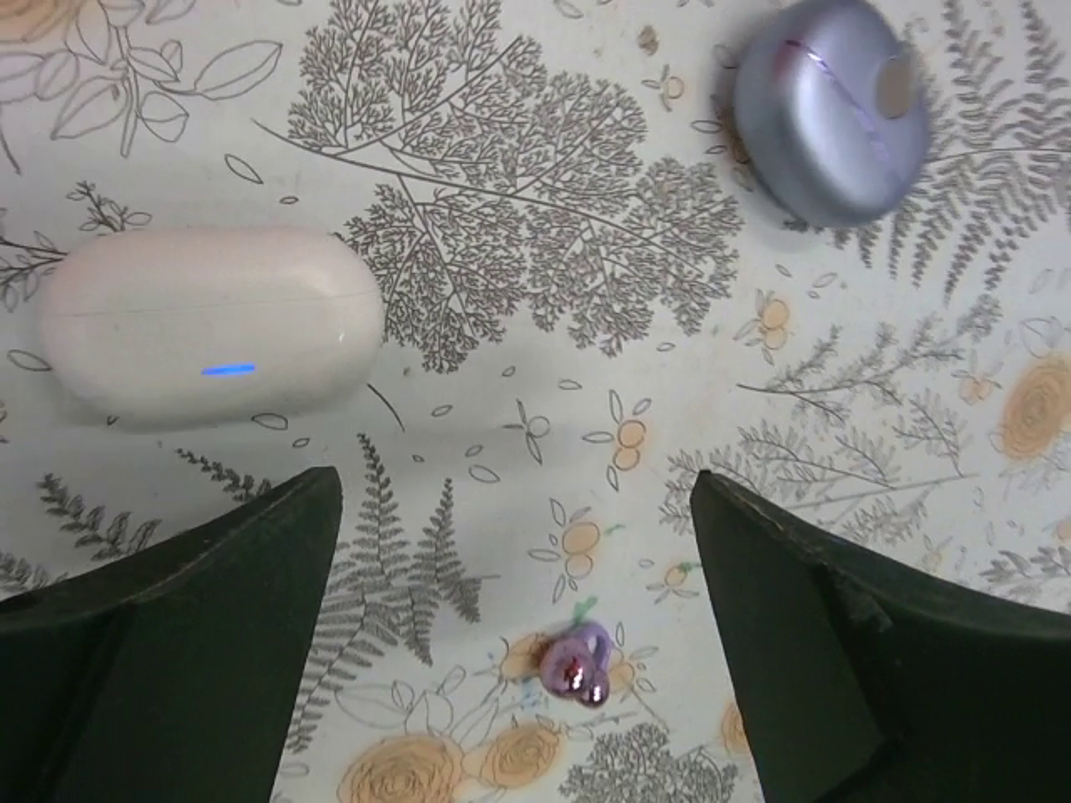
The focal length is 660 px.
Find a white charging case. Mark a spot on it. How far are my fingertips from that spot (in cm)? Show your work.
Where the fingertips would meet: pixel (516, 487), depth ≈ 14.9 cm
White charging case: pixel (188, 325), depth ≈ 13.0 cm
Forward = object depth - fingertip depth = 13.0 - 14.9 = -1.9 cm
Right of the fingertips ≈ -6.5 cm
Down from the fingertips ≈ -3.4 cm
Distance = √(forward² + right² + down²) = √((-1.9)² + (-6.5)² + (-3.4)²) = 7.6 cm
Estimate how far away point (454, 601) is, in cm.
19.7
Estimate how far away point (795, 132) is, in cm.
17.0
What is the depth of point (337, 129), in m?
0.15
